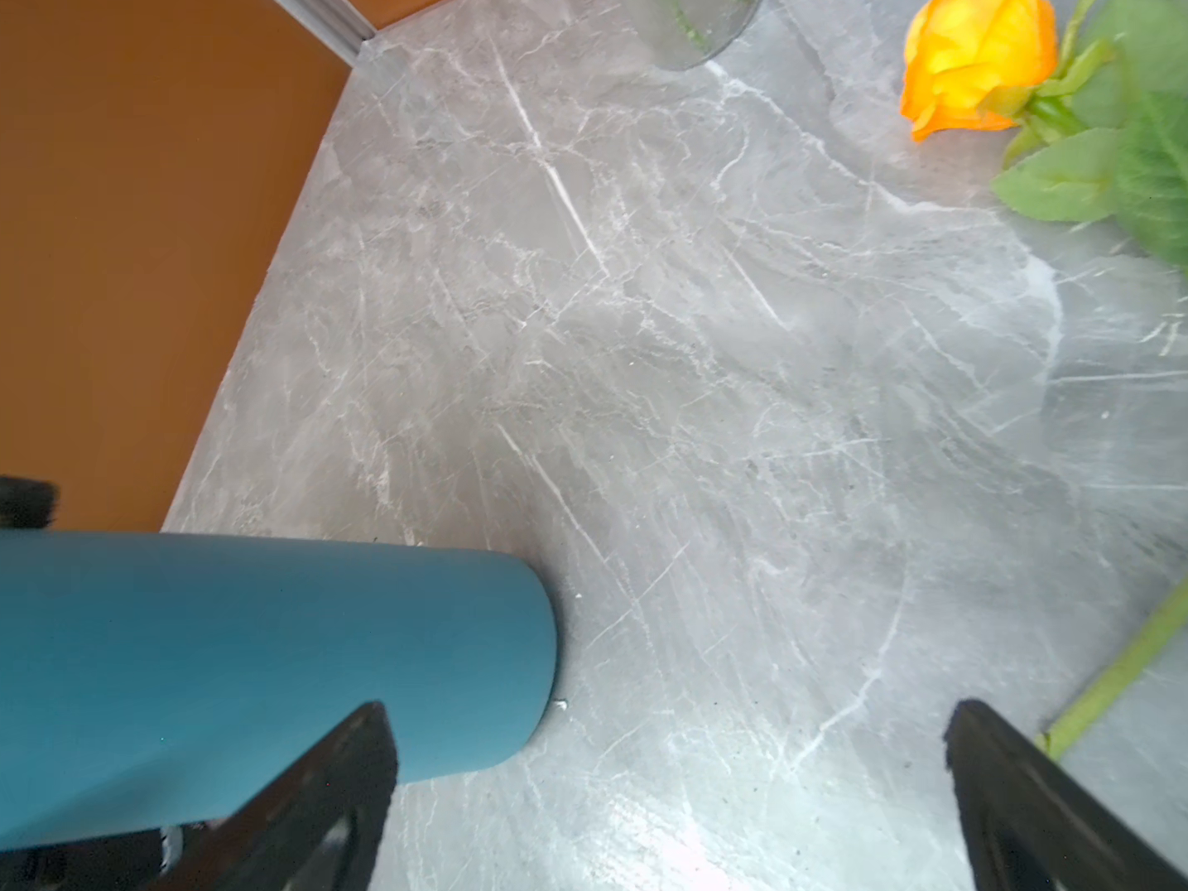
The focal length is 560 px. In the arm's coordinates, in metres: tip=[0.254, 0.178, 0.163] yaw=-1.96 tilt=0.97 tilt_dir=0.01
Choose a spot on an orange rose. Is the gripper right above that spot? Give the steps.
Orange rose: at (979, 41)
Where the gripper would land: (859, 685)
Gap right in the image: about 0.088 m
Gap up in the image: about 0.225 m
Image right, in the arm's axes = (cos(yaw), sin(yaw)) = (cos(-1.96), sin(-1.96)) = (-0.379, -0.925)
Image up, in the arm's axes = (-sin(yaw), cos(yaw)) = (0.925, -0.379)
Move = gap right * image right + gap up * image up = 0.088 * (-0.379, -0.925) + 0.225 * (0.925, -0.379) = (0.175, -0.167) m
Goal = tip + move = (0.254, 0.178) + (0.175, -0.167) = (0.429, 0.011) m
Distance to move = sqrt(0.175^2 + (-0.167)^2) = 0.242 m
Lined up (within 0.02 m)? 0.242 >= 0.02, so no
